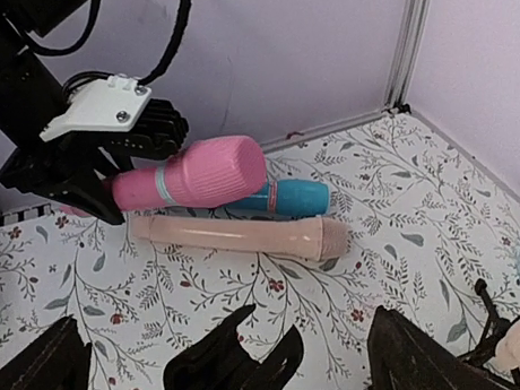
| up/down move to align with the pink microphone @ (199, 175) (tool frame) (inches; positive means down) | 1.3 |
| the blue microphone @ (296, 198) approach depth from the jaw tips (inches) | 11.7 |
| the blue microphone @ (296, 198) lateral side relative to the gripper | right |
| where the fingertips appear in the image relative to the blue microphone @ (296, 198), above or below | below |
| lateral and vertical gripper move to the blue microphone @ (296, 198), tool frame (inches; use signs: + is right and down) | [3.3, 6.0] |
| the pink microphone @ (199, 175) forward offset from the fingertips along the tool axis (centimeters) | 14.4 |
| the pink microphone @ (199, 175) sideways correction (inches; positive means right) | -0.6 |
